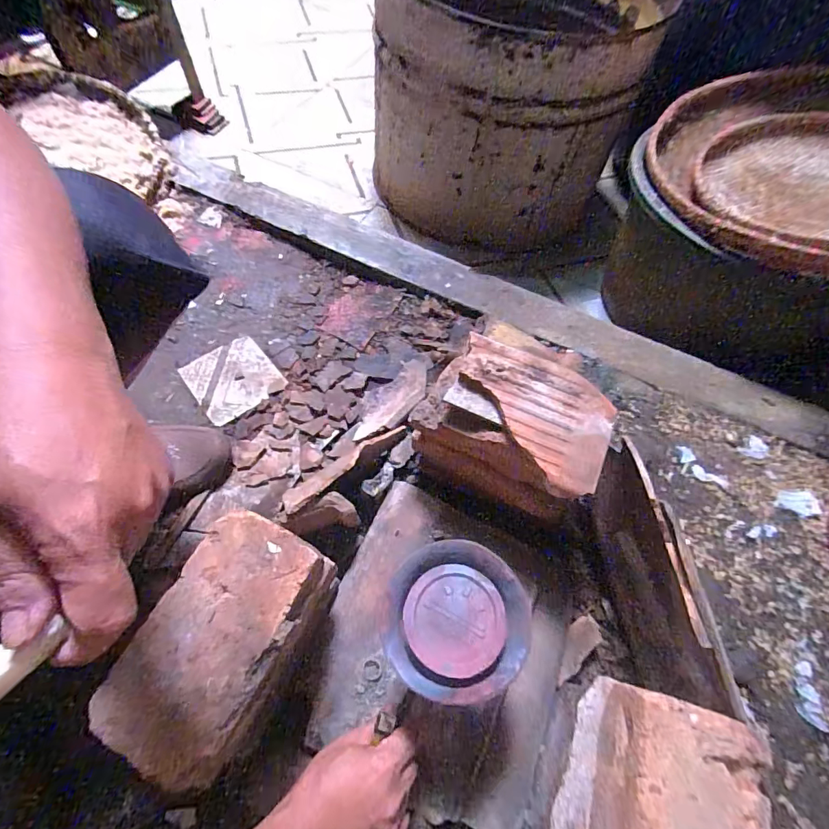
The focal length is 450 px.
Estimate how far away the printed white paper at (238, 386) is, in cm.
73.6
